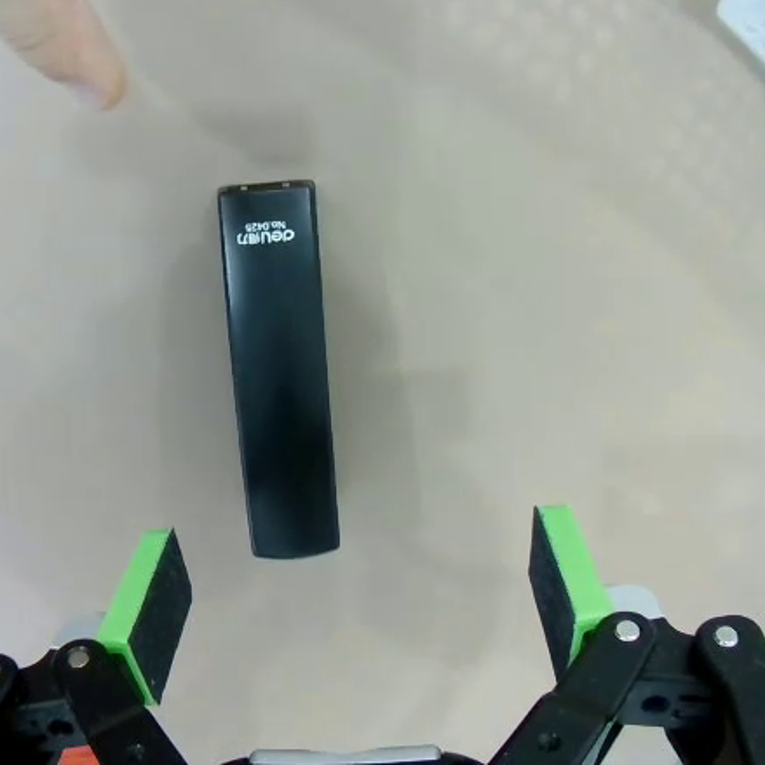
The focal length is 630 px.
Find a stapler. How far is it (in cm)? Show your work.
Pixel: (277, 365)
Edge pixels: (265, 184), (291, 558)
Span in the image = sqrt((291 - 265)**2 + (558 - 184)**2) = 375 px
Real span ~ 11.2 cm
Distance = focal length * real span / span in the image = 630 * 11.2 / 375 = 18.8 cm
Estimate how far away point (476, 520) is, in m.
0.248
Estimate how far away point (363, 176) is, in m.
0.211
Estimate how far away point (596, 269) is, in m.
0.222
